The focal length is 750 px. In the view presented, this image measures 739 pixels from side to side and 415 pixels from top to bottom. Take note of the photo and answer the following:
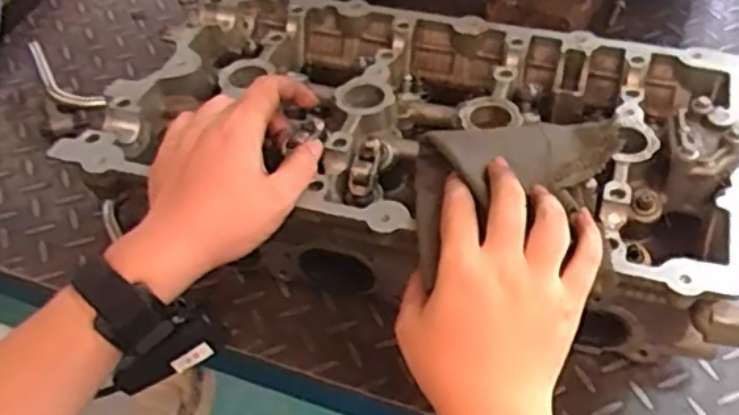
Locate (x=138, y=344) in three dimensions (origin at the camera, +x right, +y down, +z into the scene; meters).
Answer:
(-0.135, 0.081, 0.455)

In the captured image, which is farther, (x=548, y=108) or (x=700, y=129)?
(x=548, y=108)

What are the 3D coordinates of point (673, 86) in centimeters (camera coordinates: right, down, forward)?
(22.9, -9.2, 55.4)

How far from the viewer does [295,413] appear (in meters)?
1.20

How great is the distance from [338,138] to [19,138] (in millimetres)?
341

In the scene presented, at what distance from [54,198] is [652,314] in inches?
18.98

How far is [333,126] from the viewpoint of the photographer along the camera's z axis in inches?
20.68

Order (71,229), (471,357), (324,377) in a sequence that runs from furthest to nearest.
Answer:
(71,229)
(324,377)
(471,357)

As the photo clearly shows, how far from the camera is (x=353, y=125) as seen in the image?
1.707 ft

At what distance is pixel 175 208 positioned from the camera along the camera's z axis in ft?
1.43

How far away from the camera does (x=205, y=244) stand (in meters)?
0.43

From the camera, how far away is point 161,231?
431 millimetres

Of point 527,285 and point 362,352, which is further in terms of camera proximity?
point 362,352

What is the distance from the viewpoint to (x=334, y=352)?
1.777ft

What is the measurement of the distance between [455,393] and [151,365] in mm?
190

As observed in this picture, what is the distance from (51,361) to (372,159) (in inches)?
8.90

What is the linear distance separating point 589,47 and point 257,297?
31.4cm

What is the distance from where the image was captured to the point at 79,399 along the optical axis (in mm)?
415

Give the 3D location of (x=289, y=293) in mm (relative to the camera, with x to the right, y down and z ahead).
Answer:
(-60, 65, 580)

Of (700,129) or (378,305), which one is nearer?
(700,129)

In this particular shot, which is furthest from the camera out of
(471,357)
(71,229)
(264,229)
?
(71,229)

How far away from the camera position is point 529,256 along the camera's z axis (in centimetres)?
40.1

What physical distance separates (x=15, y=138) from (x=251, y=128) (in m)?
0.35
